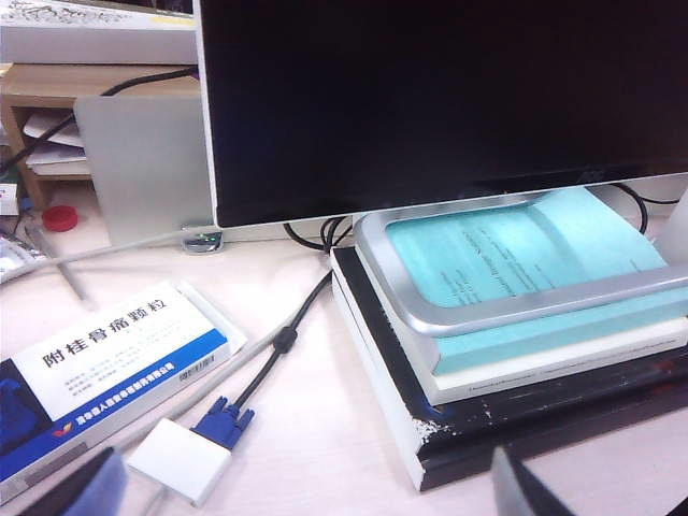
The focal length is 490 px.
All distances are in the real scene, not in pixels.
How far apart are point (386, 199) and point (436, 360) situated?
0.394 feet

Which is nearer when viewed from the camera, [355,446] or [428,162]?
[428,162]

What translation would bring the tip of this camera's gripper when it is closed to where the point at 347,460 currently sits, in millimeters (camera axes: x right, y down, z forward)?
(5, 114, 274)

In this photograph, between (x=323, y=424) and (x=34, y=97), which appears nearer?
(x=323, y=424)

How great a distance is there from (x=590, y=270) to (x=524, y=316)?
0.099m

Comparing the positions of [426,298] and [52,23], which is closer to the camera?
[426,298]

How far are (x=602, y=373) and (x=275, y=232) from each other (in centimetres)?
34.9

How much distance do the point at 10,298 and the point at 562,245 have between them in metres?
0.503

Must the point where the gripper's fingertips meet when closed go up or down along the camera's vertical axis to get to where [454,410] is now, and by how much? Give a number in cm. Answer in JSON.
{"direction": "down", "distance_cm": 7.2}

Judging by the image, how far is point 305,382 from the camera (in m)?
0.418

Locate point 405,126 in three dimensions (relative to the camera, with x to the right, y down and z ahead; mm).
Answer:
(29, -75, 274)

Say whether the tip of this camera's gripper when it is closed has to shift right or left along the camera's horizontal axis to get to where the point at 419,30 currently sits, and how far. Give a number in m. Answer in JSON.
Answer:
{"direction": "right", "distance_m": 0.042}

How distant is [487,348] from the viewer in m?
0.348

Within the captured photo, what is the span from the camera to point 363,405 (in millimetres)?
407

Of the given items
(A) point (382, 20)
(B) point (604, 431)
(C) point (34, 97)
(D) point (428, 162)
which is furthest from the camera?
(C) point (34, 97)

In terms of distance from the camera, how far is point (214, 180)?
256 millimetres

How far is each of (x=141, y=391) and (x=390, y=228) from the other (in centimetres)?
23.8

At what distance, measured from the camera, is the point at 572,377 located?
1.288 ft

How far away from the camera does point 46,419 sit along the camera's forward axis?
1.124ft

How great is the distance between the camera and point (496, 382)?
0.363 metres

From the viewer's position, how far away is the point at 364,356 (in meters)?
0.425

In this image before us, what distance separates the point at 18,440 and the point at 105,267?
0.200 m

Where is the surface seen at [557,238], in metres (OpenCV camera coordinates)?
(0.185, -0.019, 0.444)

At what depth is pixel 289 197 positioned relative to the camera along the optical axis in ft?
0.912

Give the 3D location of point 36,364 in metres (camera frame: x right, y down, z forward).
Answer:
(-0.242, 0.081, 0.374)

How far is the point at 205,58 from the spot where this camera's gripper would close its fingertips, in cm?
18.3

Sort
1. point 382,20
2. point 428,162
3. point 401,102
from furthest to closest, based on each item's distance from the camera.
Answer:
point 428,162
point 401,102
point 382,20
